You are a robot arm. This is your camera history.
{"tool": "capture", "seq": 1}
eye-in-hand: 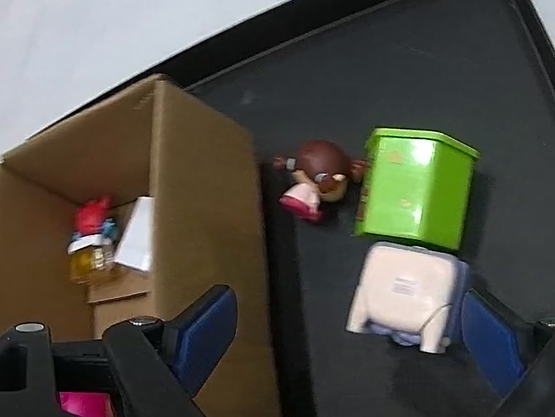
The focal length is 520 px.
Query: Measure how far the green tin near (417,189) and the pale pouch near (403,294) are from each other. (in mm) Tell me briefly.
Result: Best guess: 44 millimeters.
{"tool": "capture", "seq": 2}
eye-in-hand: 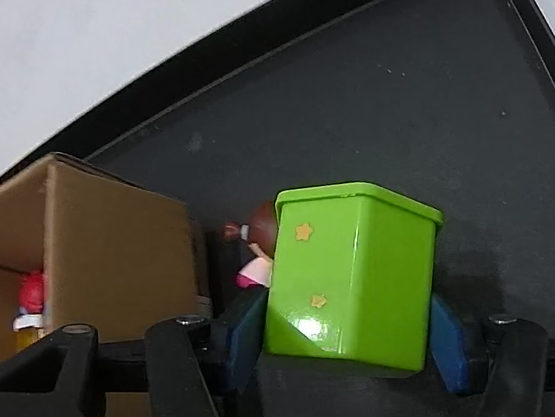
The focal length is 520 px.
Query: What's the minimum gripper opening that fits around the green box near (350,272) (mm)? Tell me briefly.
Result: About 40 millimeters.
